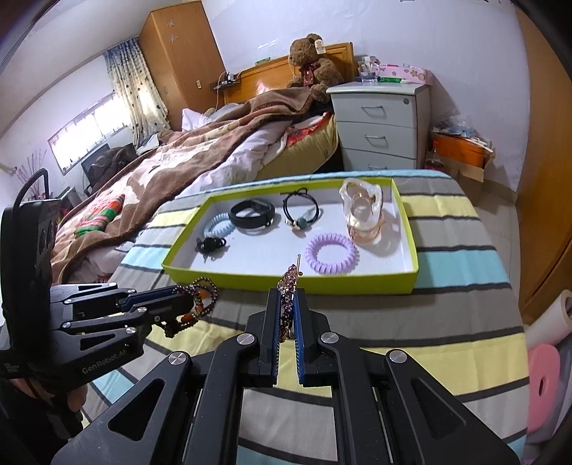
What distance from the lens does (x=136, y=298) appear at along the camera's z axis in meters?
0.15

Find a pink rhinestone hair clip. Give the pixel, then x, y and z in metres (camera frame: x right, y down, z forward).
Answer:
(289,283), at (0.003, 0.025, 0.130)

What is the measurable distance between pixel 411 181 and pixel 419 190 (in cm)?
2.5

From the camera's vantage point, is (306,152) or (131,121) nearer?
(306,152)

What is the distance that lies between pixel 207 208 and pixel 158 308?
8.43 inches

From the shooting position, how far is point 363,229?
202mm

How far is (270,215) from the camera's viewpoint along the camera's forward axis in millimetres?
286

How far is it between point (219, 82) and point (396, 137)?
1.78 metres

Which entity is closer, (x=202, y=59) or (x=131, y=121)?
(x=202, y=59)

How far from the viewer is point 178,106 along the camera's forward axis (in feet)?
5.88

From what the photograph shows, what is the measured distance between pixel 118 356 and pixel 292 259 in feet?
0.62

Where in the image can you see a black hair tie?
[300,211]

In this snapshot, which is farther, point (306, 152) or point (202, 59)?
point (202, 59)

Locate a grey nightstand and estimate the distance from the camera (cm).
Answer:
[379, 125], 77.2 cm

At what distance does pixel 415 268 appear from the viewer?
0.508 feet

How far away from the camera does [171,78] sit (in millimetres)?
1516

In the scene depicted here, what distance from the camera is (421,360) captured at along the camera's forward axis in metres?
0.13

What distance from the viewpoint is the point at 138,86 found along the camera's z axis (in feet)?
5.56

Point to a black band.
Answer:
(252, 215)

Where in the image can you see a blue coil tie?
(216, 224)

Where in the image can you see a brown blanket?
(161, 172)

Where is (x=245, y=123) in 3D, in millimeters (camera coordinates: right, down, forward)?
(-194, -583, 976)

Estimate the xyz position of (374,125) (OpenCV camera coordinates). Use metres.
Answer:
(0.385, -0.491, 0.785)
